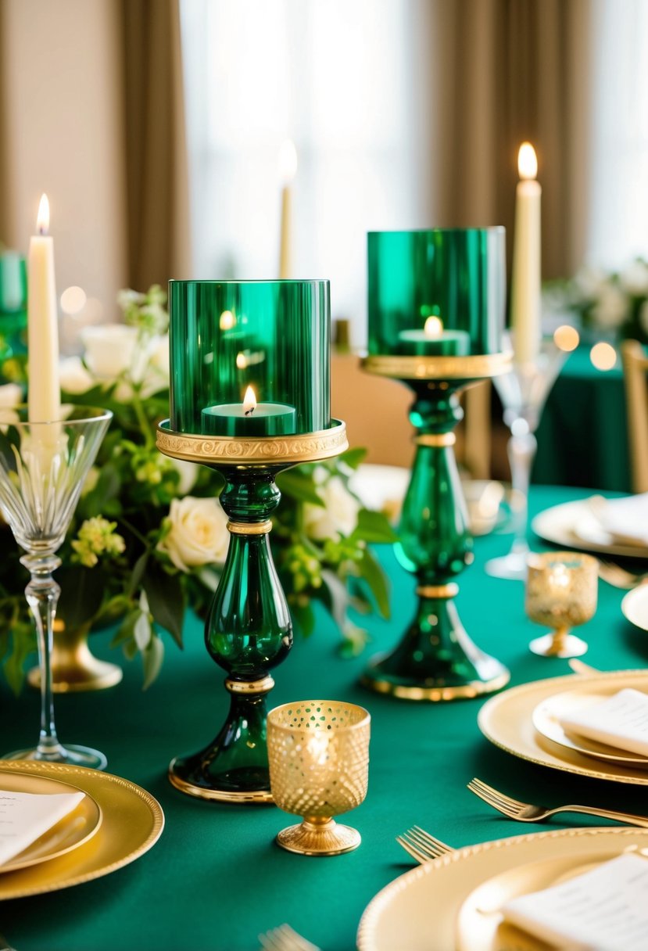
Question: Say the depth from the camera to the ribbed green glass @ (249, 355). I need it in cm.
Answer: 114 centimeters

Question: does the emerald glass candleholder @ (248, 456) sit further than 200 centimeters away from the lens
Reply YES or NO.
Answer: NO

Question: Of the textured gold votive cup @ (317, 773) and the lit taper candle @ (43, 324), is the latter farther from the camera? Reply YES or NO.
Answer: YES

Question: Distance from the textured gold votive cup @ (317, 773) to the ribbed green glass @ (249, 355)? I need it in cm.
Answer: 27 centimeters

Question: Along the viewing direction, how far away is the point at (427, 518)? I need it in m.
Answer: 1.41 meters

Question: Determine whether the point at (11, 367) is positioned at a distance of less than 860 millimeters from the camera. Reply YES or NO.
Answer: NO

